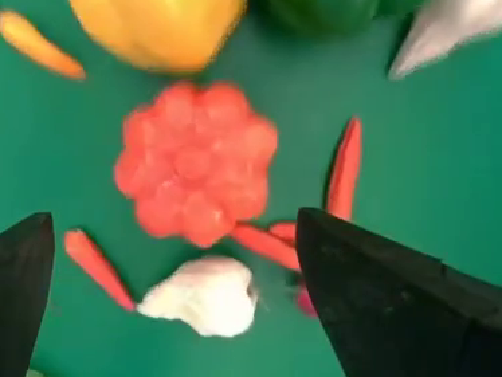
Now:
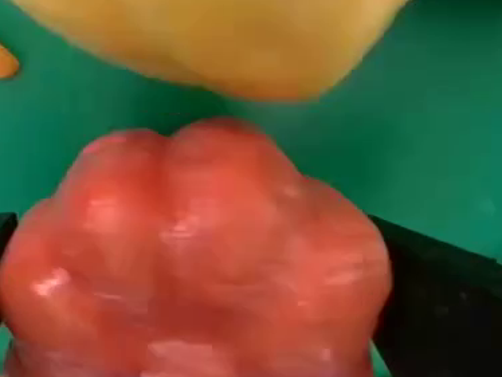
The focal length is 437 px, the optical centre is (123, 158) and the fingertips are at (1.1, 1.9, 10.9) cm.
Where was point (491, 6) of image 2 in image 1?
[288, 38]
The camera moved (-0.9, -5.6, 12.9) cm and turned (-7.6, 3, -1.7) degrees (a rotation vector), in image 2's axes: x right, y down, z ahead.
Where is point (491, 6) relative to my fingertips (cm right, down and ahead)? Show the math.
Match in image 1: (288, 38)
Lens distortion: small
With the camera's turn undone = (288, 38) rotated by (7.6, -3, 1.7) degrees = (274, -19)
Parallax in x = 274 - 491 = -217 px
Pixels from centre = 274 - 123 = 151 px
Depth = (focal length * move right - pixels from centre * move ahead) / parallax = (437 * (-0.9) - 151 * 12.9) / (-217) = (-393.3 - 1947.9) / (-217) = -2341.2 / (-217) = 10.8 cm
Right of the camera = (x - centre x) * depth / focal length = (491 - 123) * 10.8 / 437 = 9.1 cm
Down from the camera = (y - centre y) * depth / focal length = (6 - 158) * 10.8 / 437 = -3.8 cm
From the fingertips = (right, down, depth) - fingertips = (9.1, -3.8, 10.8) - (1.1, 1.9, 10.9) = (8.0, -5.7, -0.1) cm
If I closed now, would that point be between the fingertips? no
